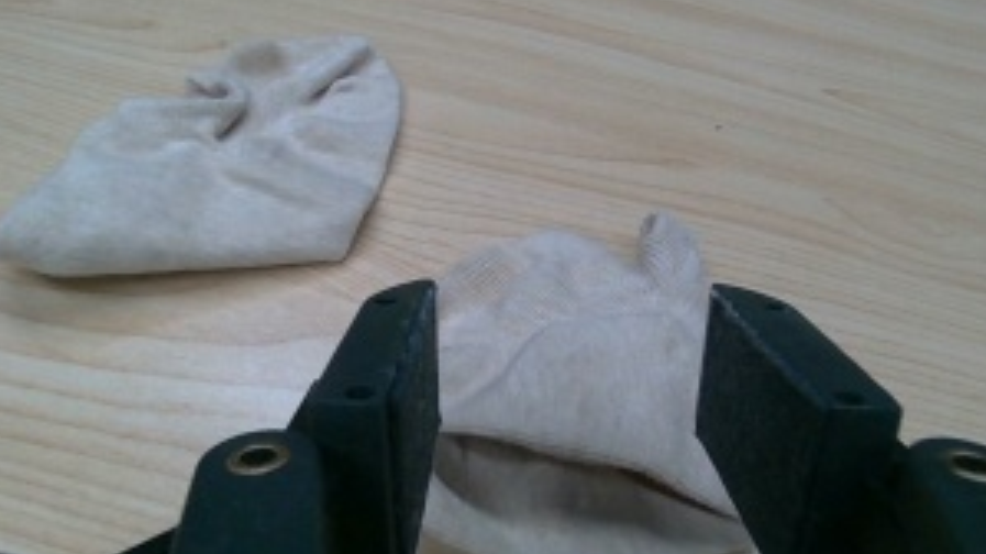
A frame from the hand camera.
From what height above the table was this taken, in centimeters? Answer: 16 cm.
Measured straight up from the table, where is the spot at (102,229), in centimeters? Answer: 2 cm.
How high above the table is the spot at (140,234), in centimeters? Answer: 2 cm.
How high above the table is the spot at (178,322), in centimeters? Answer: 0 cm.
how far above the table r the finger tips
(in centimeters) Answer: 6 cm.
